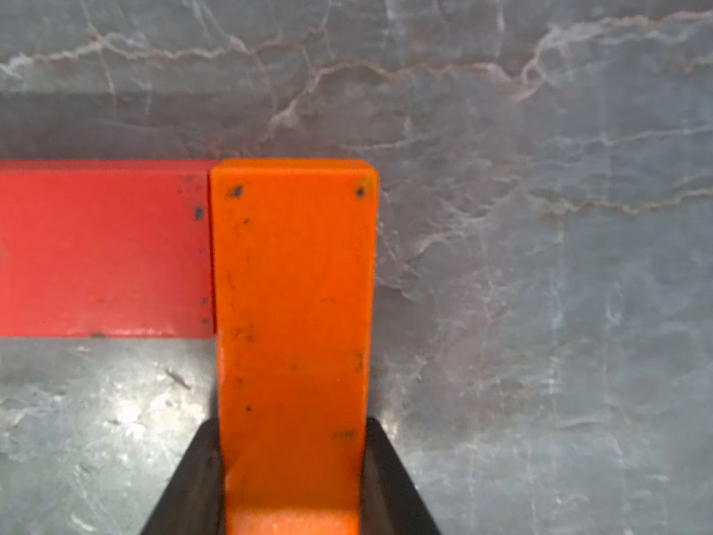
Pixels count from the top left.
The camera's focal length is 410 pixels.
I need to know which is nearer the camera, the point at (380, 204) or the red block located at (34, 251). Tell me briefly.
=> Pretty sure it's the red block located at (34, 251).
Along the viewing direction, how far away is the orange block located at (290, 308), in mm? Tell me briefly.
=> Maybe 74mm.
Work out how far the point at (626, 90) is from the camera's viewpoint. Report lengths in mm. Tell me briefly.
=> Roughly 87mm from the viewpoint.
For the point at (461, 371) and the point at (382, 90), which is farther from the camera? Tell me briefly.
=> The point at (461, 371), it's more distant.
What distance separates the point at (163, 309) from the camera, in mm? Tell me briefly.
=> I'd say 72mm.
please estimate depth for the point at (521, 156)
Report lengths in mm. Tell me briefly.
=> I'd estimate 88mm.
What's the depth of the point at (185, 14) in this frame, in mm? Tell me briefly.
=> 69mm from the camera.
